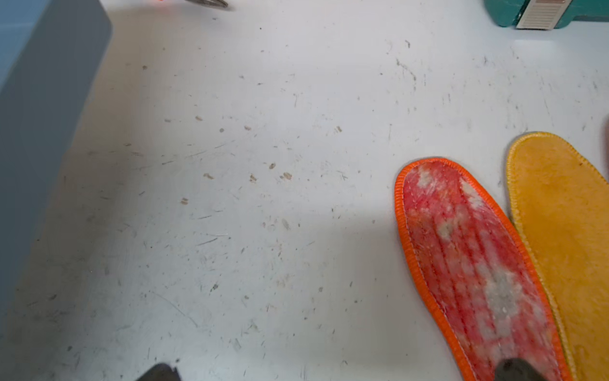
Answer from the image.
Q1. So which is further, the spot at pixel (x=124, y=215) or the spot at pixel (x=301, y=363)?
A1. spot at pixel (x=124, y=215)

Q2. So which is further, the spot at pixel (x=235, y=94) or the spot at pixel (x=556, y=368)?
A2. spot at pixel (x=235, y=94)

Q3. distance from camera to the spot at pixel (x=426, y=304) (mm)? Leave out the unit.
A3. 197

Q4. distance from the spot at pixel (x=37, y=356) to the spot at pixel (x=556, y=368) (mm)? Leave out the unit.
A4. 310

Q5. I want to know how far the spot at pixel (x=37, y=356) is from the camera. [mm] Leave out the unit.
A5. 212

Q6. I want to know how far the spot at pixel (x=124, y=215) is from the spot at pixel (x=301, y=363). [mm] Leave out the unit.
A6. 160

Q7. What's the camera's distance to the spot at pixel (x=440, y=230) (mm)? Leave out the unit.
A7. 214

